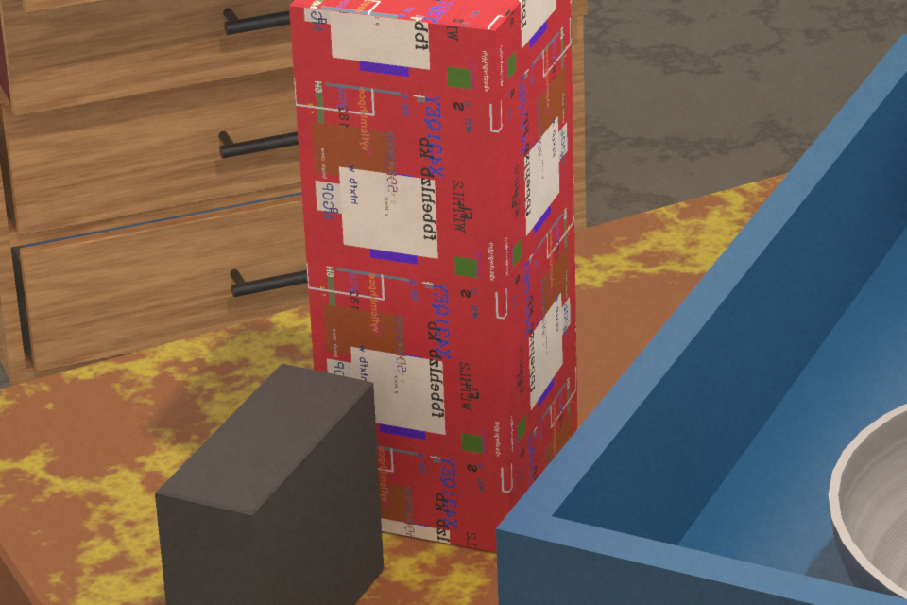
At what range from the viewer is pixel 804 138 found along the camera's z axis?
277.5 centimetres

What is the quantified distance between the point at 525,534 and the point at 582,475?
35 mm

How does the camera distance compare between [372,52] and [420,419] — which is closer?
[372,52]

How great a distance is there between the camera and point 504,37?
0.86 meters

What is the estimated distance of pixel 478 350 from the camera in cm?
91.2

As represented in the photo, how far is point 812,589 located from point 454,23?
0.664 ft

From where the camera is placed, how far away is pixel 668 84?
2.90 m

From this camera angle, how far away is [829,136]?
104.5 centimetres

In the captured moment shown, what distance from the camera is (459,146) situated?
87.8 cm

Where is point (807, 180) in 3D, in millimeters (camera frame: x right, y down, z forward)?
(126, -44, 1015)

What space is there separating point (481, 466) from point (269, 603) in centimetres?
10.2

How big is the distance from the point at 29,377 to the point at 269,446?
157.1 cm

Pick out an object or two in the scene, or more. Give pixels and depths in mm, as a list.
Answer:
- box [443, 242]: 897 mm

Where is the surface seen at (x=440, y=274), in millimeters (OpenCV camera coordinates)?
(-4, -9, 903)

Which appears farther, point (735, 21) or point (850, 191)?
point (735, 21)

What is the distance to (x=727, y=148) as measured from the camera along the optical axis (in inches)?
108.71

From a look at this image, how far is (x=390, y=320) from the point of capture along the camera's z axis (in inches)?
36.18

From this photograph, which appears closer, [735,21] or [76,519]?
[76,519]
